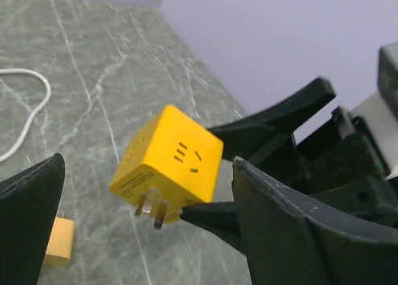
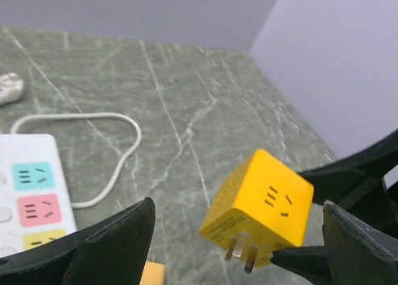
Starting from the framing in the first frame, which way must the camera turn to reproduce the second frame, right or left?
left
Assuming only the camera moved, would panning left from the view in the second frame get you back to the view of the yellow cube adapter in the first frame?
no
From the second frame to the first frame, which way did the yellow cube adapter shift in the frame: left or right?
left
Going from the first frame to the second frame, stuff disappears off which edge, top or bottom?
bottom
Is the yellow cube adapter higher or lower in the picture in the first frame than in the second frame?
higher
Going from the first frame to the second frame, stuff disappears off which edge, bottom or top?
bottom
